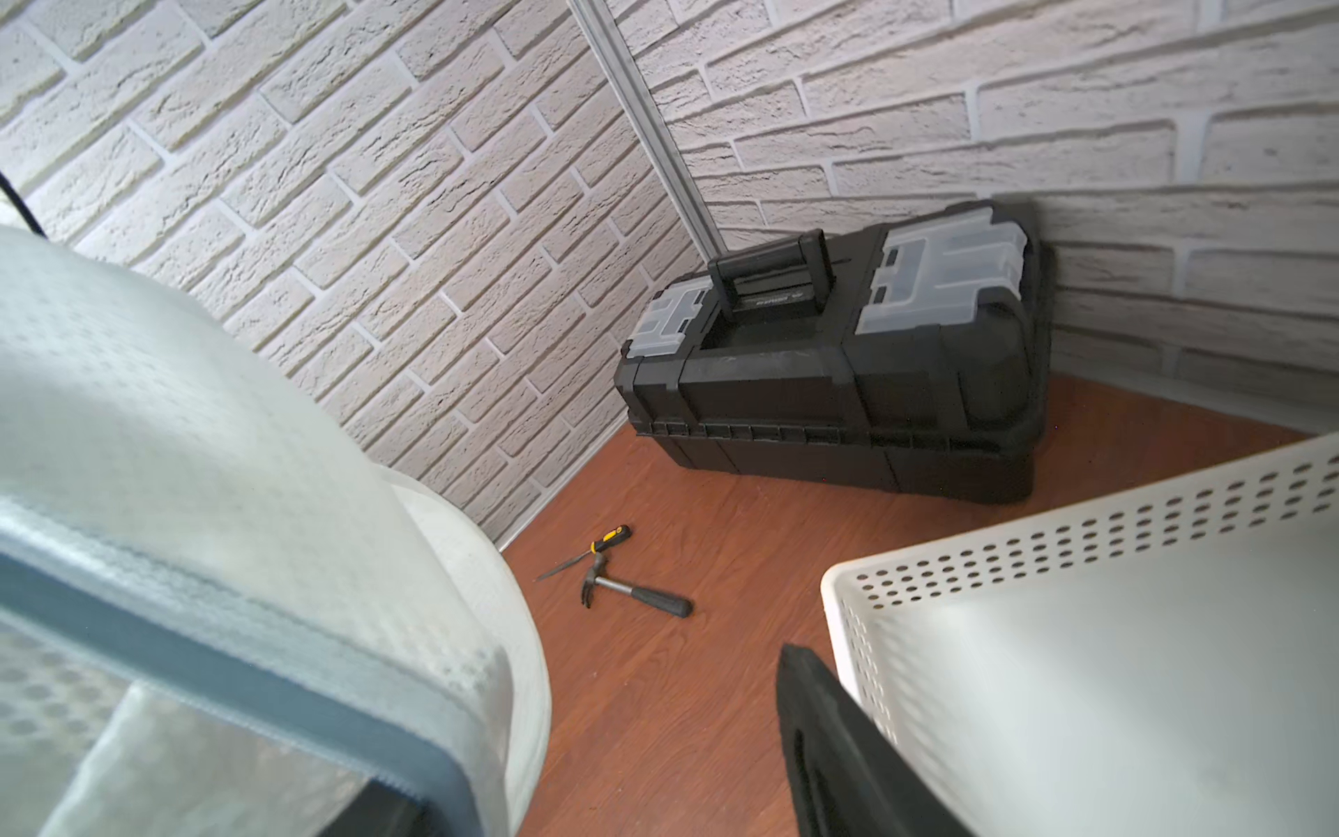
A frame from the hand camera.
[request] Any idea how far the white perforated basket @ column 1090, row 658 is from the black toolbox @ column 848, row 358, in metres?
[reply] approx. 0.25 m
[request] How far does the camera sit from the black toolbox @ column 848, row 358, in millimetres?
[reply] approx. 381 mm
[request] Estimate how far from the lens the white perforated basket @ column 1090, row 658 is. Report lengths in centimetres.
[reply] approx. 32 cm
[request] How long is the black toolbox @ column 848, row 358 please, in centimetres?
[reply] approx. 40 cm
